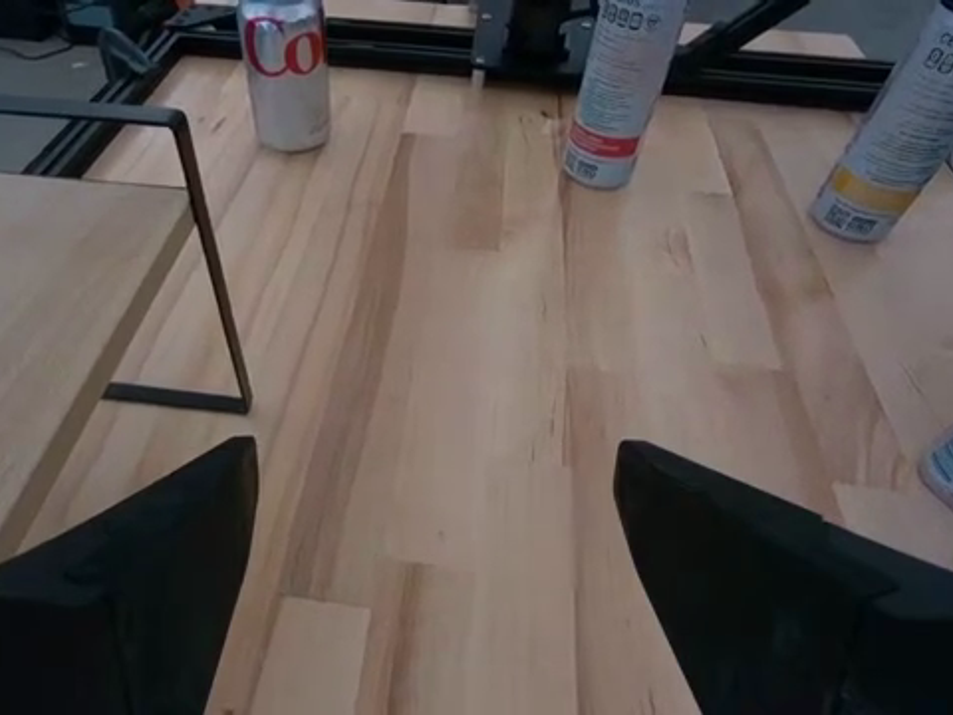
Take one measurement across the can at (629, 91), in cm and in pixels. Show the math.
Real size ≈ 5.4 cm
Edges: (583, 80), (656, 98)
Size in the image = sqrt((656 - 583)^2 + (98 - 80)^2) = 75 px
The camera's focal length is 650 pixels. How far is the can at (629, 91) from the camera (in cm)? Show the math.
Distance from the camera = focal length * real size / size in the image = 650 * 5.4 / 75 = 46.8 cm
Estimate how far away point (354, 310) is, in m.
0.42
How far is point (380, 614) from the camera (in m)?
0.29
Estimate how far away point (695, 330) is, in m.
0.42
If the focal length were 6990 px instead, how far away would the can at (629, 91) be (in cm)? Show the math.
Distance from the camera = focal length * real size / size in the image = 6990 * 5.4 / 75 = 503.3 cm
